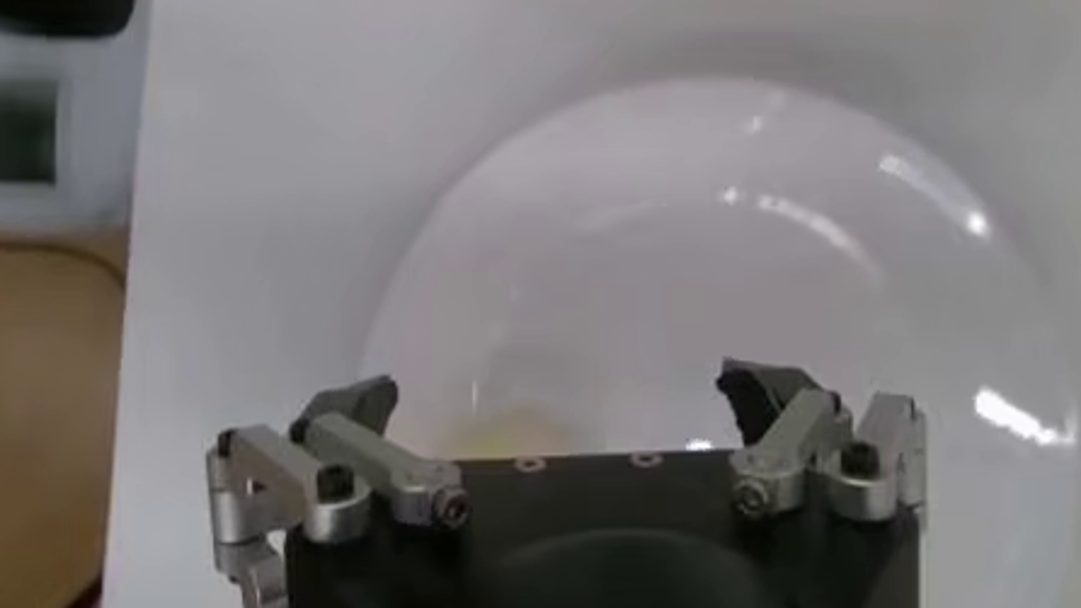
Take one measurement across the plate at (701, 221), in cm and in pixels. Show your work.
Actual span ≈ 31.6 cm
Edges: (438, 209), (1074, 432)
Span in pixels = √((1074 − 438)² + (432 − 209)²) = 674 px
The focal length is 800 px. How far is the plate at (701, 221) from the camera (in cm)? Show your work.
Distance = focal length × actual span / span in pixels = 800 × 31.6 / 674 = 37.5 cm
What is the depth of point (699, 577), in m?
0.130
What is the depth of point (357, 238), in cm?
37.5
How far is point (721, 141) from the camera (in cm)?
37.3
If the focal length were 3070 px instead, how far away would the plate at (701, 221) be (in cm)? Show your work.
Distance = focal length × actual span / span in pixels = 3070 × 31.6 / 674 = 143.9 cm
